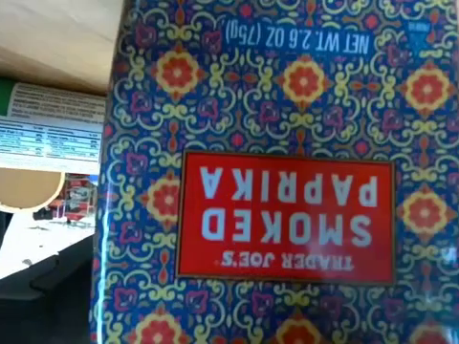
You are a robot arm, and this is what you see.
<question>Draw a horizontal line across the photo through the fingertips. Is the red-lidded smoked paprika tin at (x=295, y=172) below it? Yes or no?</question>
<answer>No.</answer>
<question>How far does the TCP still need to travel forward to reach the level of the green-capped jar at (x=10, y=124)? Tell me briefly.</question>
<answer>Something like 12 mm.</answer>
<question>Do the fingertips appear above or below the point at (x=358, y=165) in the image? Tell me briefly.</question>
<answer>In the image, the fingertips are below the point at (x=358, y=165).</answer>
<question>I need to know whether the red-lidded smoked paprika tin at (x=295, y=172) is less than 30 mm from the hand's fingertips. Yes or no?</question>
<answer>no</answer>
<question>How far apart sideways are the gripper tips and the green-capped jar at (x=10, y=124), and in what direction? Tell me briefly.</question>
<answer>About 86 mm to the left, I think.</answer>
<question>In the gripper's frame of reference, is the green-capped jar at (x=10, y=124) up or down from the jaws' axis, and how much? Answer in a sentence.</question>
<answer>Move the gripper 35 mm up.</answer>
